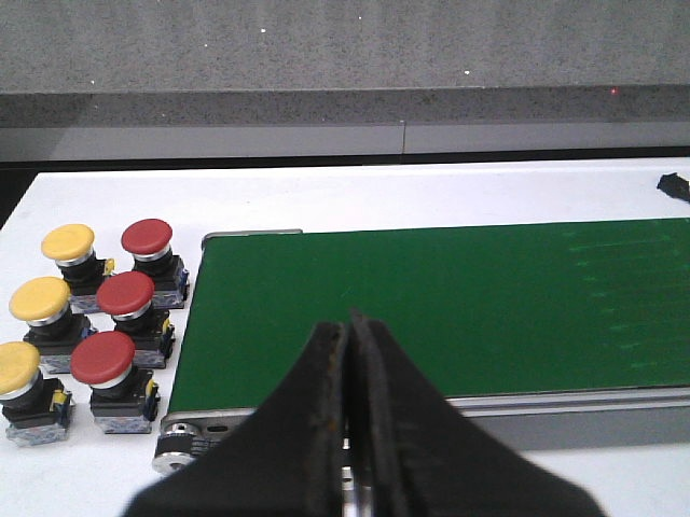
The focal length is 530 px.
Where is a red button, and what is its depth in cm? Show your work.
Location: (101, 358)
Edges: (71, 357), (133, 357)
Size in pixels = 133 - 71 = 62 px
Real size ~ 3.7 cm
Distance from the camera = focal length * real size / size in pixels = 530 * 3.7 / 62 = 31.6 cm
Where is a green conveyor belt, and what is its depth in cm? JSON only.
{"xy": [559, 306], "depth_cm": 36.1}
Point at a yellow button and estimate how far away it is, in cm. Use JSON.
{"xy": [70, 241], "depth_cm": 41.1}
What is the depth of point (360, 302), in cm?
36.7
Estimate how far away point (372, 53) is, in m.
0.599
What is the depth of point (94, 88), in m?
0.538
